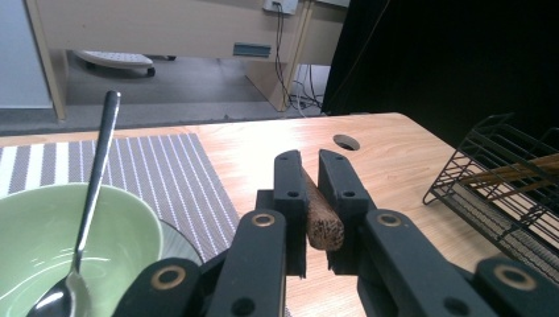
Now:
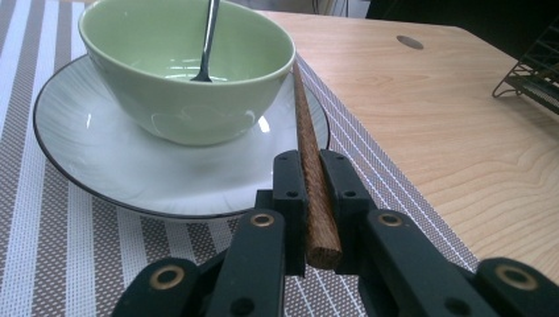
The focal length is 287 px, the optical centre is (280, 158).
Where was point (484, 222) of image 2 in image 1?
out of view
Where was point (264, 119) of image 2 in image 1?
hidden
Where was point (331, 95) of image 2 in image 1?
hidden
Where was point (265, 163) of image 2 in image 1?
out of view
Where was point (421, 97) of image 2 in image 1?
hidden
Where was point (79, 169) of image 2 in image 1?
out of view
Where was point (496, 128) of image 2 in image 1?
hidden
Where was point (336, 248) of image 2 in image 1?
on the gripper
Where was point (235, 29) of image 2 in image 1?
[119, 210]
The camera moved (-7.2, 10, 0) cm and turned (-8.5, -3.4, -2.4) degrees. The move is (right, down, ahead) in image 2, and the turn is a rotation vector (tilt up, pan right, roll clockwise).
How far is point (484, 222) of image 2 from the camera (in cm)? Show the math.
Match in image 1: out of view, so can't triangulate
Estimated depth ≈ 22.0 cm
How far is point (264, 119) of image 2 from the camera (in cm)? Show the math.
Match in image 1: hidden, so can't triangulate
Estimated depth ≈ 23.1 cm
